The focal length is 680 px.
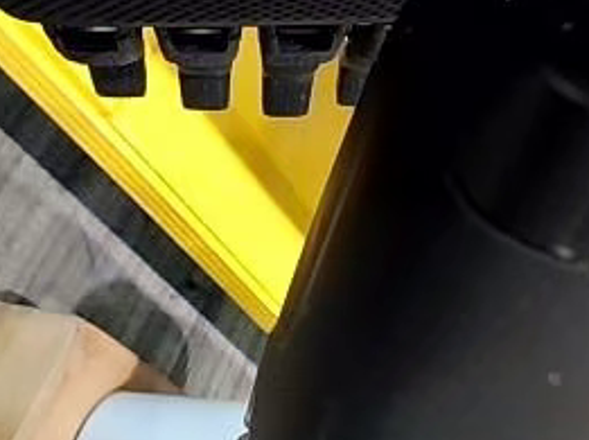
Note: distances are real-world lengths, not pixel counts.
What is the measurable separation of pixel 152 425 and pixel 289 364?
1.609ft

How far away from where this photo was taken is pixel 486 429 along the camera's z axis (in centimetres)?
6.5

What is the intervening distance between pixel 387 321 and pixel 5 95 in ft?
2.44

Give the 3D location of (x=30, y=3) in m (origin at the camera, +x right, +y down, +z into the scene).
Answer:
(-0.035, -0.029, 0.087)

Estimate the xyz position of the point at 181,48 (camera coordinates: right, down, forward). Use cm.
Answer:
(-2.4, -3.7, 14.5)

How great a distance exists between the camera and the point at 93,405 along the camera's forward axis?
1.945 feet

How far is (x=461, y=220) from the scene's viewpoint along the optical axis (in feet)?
0.19

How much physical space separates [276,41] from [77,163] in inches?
28.03

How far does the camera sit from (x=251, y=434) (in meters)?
0.08

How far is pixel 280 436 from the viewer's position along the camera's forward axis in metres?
0.08

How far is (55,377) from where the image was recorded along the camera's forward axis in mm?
575

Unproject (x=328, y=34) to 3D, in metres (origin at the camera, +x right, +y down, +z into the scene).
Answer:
(0.007, -0.035, 0.128)

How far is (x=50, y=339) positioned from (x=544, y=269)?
0.59 metres

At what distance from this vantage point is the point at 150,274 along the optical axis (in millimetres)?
901

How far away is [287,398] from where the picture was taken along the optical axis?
0.244ft

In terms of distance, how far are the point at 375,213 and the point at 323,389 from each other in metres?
0.02

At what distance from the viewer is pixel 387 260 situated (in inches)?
2.43

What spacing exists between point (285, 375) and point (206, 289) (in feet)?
3.04
